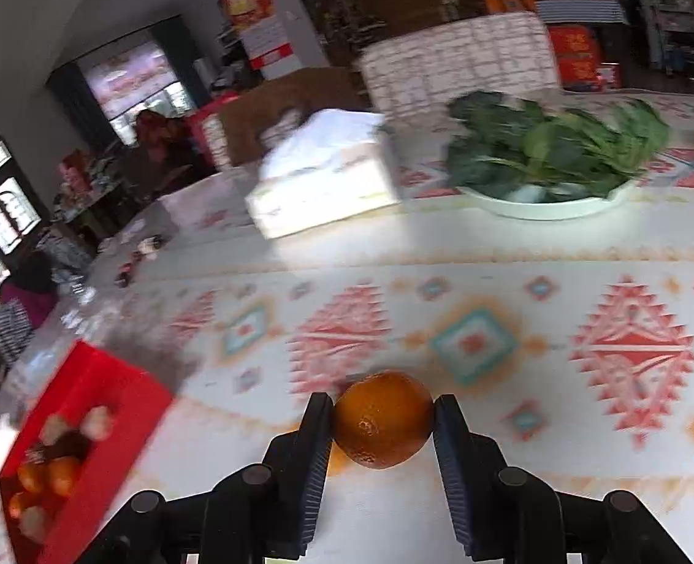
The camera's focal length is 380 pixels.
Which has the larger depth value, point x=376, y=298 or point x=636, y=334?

point x=376, y=298

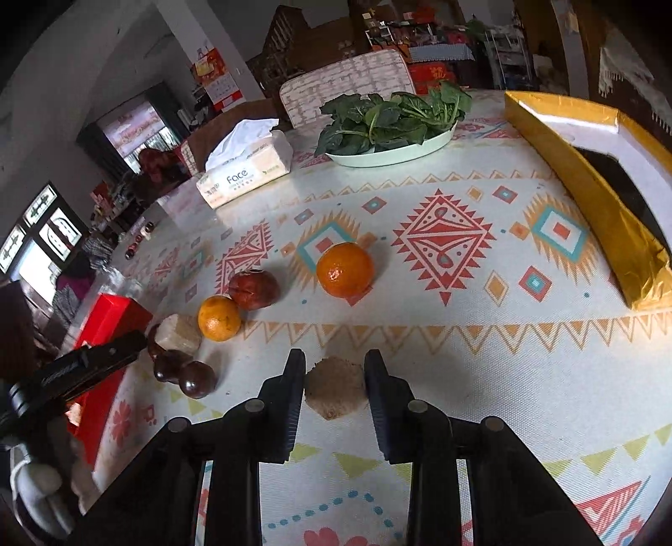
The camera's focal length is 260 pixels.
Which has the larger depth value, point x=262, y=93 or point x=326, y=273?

point x=262, y=93

